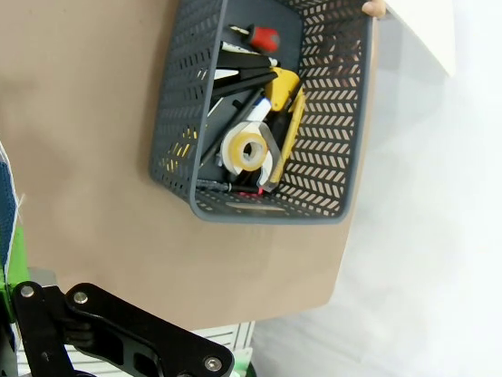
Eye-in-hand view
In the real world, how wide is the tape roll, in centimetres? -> Around 4.6 centimeters.
